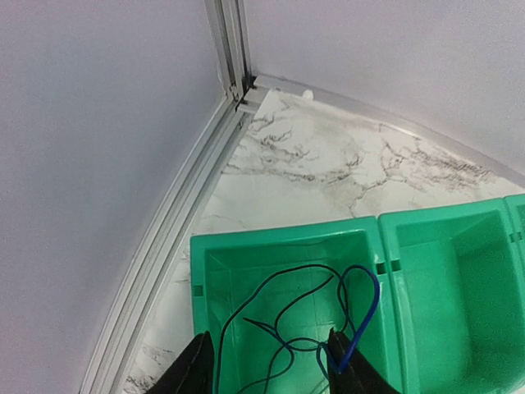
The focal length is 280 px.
Is it an upward or downward move in the gripper's image to point at the green plastic three-compartment bin at pixel <445, 332>? Answer in a sentence.
The gripper should go down.
The green plastic three-compartment bin at pixel <445, 332>: left or right of the hand? Answer in a sentence.
For the green plastic three-compartment bin at pixel <445, 332>, it's right.
Advance the TCP 5 inches along its approach direction: would it remain short of the green plastic three-compartment bin at pixel <445, 332>?
No
